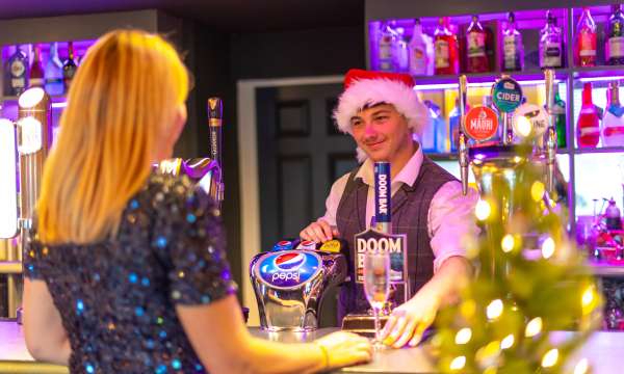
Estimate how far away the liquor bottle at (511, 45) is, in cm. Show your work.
Opposite edges: (512, 12), (512, 71)
True span ≈ 27.0 cm
Span in the image = 71 − 12 = 59 px
Focal length ≈ 860 px
Distance = focal length × true span / span in the image = 860 × 27.0 / 59 = 393.6 cm
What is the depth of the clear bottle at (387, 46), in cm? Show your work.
Opposite edges: (386, 22), (385, 71)
True span ≈ 22.6 cm
Span in the image = √((386 − 385)² + (71 − 22)²) = 49 px
Distance = focal length × true span / span in the image = 860 × 22.6 / 49 = 396.7 cm
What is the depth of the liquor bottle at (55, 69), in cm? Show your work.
Opposite edges: (52, 42), (55, 95)
True span ≈ 28.8 cm
Span in the image = √((55 − 52)² + (95 − 42)²) = 53 px
Distance = focal length × true span / span in the image = 860 × 28.8 / 53 = 467.3 cm
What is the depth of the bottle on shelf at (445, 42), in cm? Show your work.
Opposite edges: (445, 17), (447, 75)
True span ≈ 26.8 cm
Span in the image = √((447 − 445)² + (75 − 17)²) = 58 px
Distance = focal length × true span / span in the image = 860 × 26.8 / 58 = 397.4 cm
